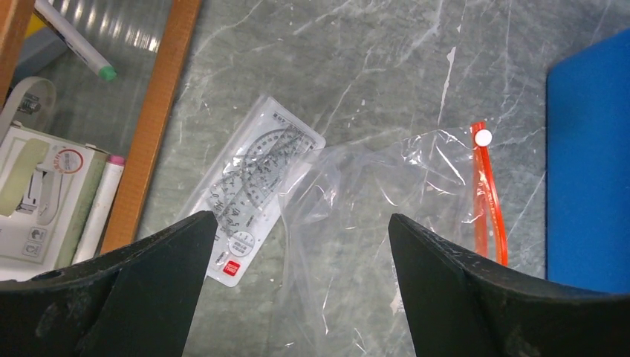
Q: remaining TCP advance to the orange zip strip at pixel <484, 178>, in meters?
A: The orange zip strip at pixel <484, 178> is 0.116 m ahead.
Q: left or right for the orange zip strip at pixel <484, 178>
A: For the orange zip strip at pixel <484, 178>, it's right.
